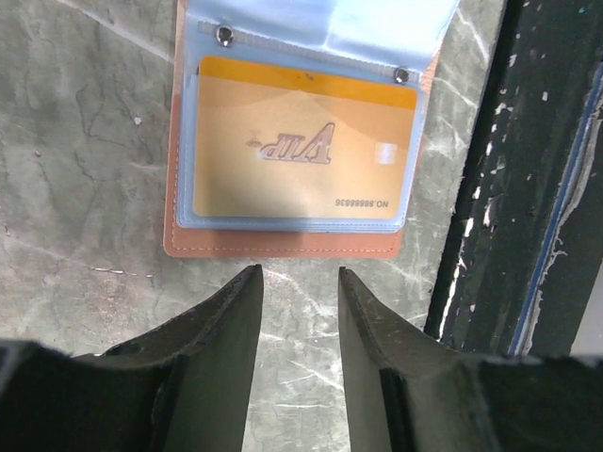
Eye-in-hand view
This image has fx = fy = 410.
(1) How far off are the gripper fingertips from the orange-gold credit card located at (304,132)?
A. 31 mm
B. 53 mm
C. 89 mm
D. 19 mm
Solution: B
